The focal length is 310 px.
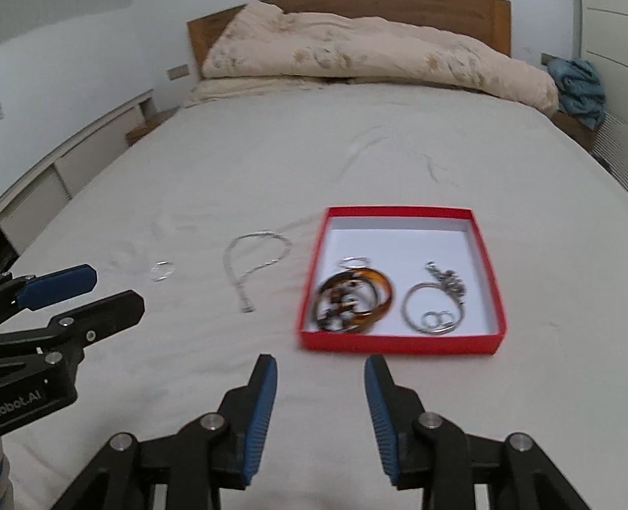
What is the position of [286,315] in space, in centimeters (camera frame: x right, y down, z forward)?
(-3.2, 6.9, 34.9)

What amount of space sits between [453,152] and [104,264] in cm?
75.5

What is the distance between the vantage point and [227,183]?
623 mm

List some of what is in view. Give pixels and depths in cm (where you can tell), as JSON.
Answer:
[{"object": "blue cloth", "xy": [579, 86]}, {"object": "rumpled beige duvet", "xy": [376, 49], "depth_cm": 107.4}, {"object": "silver hoop", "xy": [435, 310]}, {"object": "red box", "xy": [400, 342], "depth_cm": 27.3}, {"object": "small clear ring", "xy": [161, 269]}, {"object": "silver chain necklace", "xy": [251, 261]}]

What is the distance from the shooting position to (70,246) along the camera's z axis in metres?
0.574

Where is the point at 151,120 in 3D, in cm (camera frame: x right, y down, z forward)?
(-111.9, -95.1, 179.4)

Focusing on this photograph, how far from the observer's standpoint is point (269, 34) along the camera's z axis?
1.289 meters

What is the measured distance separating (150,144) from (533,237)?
123.5cm

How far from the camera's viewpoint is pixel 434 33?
1132 mm

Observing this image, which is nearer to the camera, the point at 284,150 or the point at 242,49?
the point at 284,150

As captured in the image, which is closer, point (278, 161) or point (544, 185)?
point (544, 185)

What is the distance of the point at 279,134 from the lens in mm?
804

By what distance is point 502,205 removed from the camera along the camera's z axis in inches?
17.88

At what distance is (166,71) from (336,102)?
1492 millimetres

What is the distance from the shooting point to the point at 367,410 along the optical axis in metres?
0.253

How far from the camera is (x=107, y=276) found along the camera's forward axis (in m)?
0.455

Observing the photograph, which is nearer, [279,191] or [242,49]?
[279,191]

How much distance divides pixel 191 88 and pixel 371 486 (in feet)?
7.379
